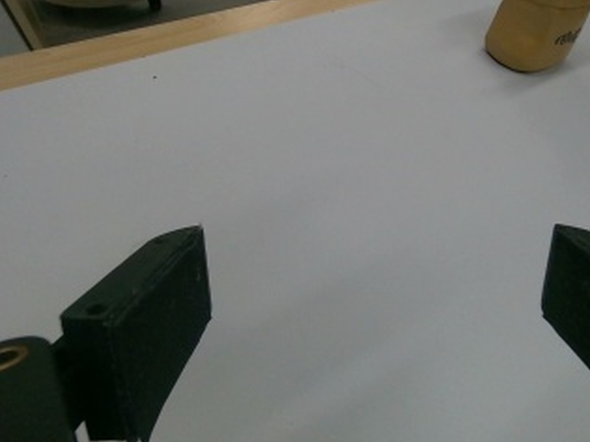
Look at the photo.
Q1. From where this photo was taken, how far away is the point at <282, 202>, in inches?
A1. Approximately 11 inches.

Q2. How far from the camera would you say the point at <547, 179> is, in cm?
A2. Approximately 27 centimetres.

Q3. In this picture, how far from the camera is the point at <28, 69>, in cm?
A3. Approximately 40 centimetres.

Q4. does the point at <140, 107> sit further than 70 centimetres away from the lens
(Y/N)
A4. N.

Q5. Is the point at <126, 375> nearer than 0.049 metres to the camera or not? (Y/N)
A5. N.

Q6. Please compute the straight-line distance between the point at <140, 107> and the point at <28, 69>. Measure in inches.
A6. Approximately 6 inches.

